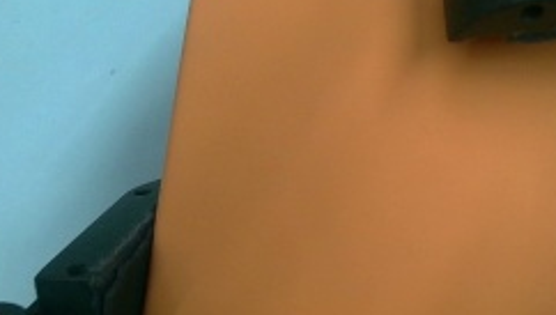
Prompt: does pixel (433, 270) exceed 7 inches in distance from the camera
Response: no

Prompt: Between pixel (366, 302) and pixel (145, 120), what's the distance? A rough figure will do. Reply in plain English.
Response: Around 5 inches.

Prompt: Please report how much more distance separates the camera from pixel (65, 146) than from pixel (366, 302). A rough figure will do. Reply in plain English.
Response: About 4 inches further away.

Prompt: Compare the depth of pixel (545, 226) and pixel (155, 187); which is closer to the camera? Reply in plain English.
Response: It's pixel (545, 226).

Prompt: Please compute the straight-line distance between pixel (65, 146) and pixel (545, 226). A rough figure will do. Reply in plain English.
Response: Approximately 6 inches.

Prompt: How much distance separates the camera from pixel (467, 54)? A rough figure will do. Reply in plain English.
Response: The camera is 3 inches from pixel (467, 54).

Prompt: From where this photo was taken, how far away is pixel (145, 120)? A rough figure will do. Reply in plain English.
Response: Around 7 inches.

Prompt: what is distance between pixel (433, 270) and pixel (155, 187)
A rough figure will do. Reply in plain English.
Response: Just about 2 inches.

